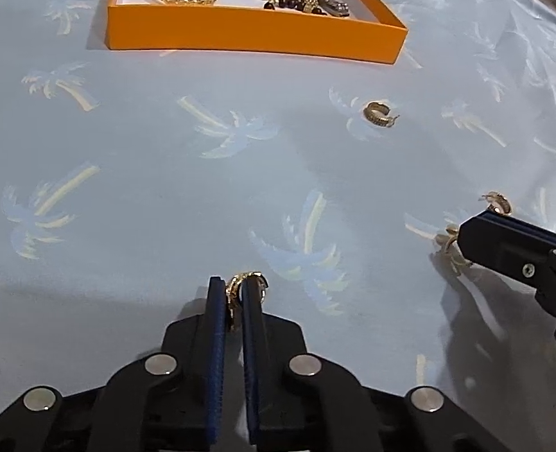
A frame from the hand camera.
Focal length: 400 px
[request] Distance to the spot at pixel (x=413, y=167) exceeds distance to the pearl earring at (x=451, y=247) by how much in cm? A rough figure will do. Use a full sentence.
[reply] Along the optical axis, the spot at pixel (x=413, y=167) is offset behind the pearl earring at (x=451, y=247) by 3 cm.
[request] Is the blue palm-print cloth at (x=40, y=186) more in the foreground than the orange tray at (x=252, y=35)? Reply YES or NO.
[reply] YES
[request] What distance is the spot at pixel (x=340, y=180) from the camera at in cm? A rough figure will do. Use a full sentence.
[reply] In this image, the depth of the spot at pixel (x=340, y=180) is roughly 18 cm.
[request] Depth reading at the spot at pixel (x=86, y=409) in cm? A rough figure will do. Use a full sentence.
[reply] The spot at pixel (x=86, y=409) lies at roughly 7 cm from the camera.
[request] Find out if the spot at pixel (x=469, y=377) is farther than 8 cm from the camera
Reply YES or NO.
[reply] YES
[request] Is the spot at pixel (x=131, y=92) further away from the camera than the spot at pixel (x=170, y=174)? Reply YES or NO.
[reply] YES
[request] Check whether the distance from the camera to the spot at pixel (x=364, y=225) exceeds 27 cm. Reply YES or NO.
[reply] NO
